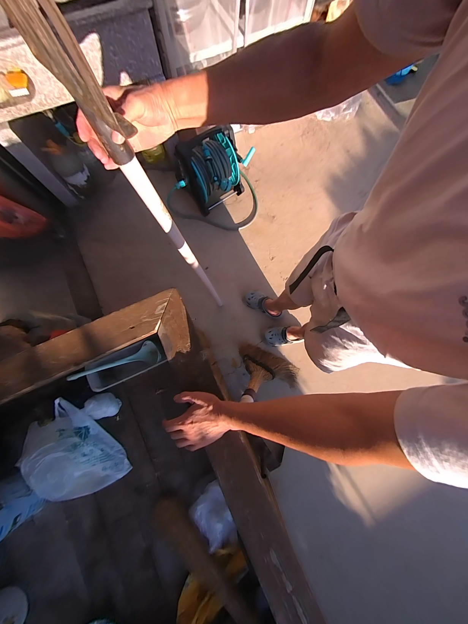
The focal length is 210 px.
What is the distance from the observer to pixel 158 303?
0.49m

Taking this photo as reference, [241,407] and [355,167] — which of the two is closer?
[241,407]

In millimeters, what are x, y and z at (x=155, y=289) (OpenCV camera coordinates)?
(-496, -140, 1347)

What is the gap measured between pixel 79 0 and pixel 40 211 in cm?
97.1

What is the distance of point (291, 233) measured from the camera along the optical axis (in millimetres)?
1340

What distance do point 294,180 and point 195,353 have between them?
1.40 metres

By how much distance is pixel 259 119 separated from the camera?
33.3 cm

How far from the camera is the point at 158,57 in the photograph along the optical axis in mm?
939

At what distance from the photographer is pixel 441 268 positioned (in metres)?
0.18

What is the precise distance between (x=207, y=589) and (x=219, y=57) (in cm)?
204.4

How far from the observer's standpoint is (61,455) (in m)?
0.53

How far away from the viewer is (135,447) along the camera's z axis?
0.61 meters

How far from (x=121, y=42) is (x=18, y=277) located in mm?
1297

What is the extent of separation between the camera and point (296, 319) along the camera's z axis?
1.25 metres

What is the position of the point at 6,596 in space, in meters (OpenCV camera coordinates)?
(-0.555, 0.692, 0.522)

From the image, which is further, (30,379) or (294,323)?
(294,323)

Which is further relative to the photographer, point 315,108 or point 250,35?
point 250,35

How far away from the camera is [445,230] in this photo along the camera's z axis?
0.580 feet

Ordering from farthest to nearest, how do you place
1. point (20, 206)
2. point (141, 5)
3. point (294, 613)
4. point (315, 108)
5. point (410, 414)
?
point (20, 206), point (141, 5), point (294, 613), point (315, 108), point (410, 414)

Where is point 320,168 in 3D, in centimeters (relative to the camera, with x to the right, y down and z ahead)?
(56.3, -93.6, 140.0)

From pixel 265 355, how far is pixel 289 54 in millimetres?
1039

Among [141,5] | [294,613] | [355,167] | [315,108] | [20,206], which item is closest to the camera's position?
[315,108]

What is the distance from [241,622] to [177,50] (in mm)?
1994
